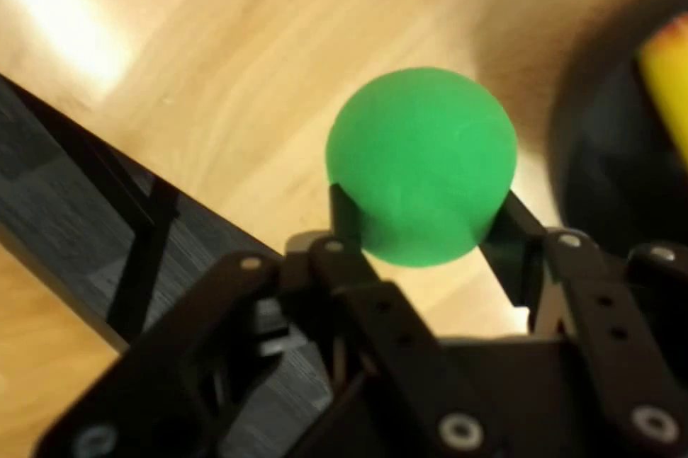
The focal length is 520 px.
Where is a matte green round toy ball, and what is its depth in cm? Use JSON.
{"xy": [421, 149], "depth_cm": 14.2}
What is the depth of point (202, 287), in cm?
10.9
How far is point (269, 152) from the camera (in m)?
0.29
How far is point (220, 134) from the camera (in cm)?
28.6
